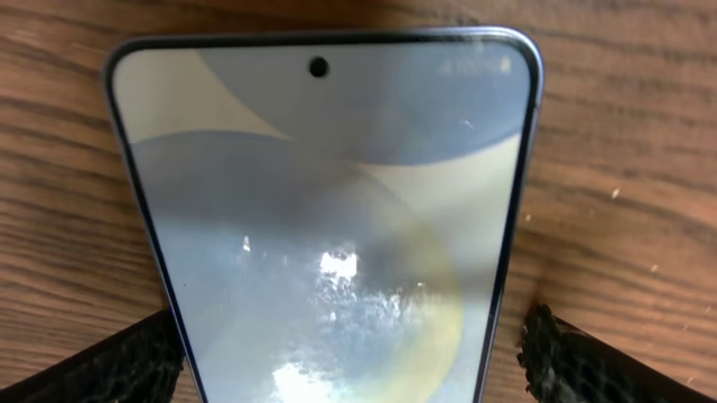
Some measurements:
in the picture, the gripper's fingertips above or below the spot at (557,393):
Above
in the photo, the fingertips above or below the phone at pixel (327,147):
Below
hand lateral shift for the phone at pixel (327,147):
Left by 0.5 cm
